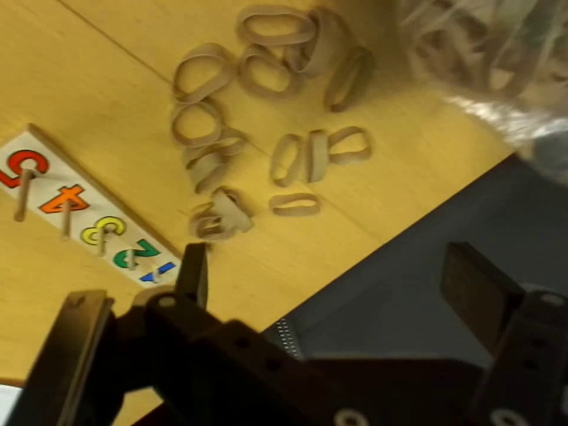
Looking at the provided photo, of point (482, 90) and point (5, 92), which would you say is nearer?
point (482, 90)

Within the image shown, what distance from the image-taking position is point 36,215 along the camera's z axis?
1.165ft

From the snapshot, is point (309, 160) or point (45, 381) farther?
point (309, 160)

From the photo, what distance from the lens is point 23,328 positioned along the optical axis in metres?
0.450

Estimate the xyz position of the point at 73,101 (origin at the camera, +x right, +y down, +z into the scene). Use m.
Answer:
(-0.150, -0.079, 0.298)

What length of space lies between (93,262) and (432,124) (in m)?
0.351

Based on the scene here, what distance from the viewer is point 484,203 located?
1.701ft

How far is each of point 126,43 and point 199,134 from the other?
0.090m

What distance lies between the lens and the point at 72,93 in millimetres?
294

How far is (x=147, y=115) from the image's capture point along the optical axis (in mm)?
323

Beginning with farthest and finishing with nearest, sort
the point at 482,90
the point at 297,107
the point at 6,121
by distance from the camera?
the point at 297,107
the point at 6,121
the point at 482,90

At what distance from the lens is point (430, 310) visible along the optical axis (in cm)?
52.4

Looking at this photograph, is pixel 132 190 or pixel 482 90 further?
pixel 132 190

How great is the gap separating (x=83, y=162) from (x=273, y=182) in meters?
0.167

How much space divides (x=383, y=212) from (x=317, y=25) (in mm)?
235

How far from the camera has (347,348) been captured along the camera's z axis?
22.38 inches

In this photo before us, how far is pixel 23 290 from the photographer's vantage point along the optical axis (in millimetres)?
412

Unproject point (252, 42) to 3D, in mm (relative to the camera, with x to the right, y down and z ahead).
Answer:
(-23, -122, 310)

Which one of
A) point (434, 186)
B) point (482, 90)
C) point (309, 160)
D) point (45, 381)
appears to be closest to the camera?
point (45, 381)

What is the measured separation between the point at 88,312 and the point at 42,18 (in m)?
0.233

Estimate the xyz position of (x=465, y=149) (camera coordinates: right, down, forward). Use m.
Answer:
(0.183, -0.064, 0.456)

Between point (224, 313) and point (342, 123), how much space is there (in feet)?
0.939

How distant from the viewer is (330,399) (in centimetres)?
7.4
